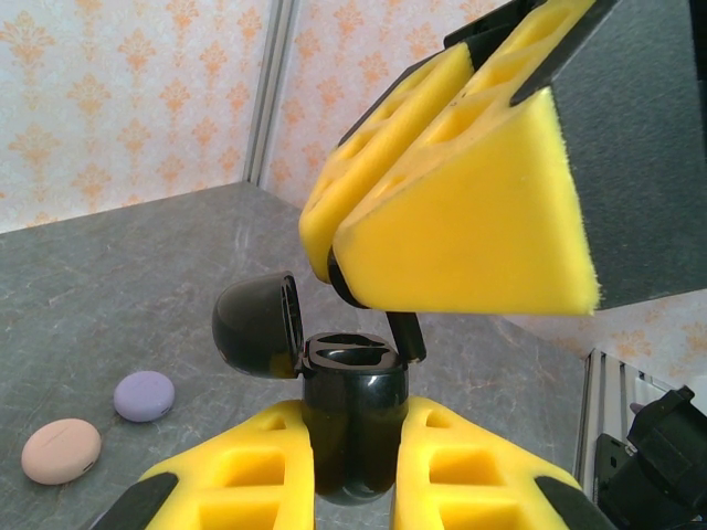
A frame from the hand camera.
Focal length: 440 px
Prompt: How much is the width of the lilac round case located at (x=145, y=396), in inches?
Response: Approx. 2 in.

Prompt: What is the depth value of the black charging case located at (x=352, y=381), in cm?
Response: Approx. 7 cm.

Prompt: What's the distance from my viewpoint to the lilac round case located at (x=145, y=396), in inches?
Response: Approx. 15 in.

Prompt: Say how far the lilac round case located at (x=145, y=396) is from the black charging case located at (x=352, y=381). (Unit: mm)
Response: Approx. 361 mm.

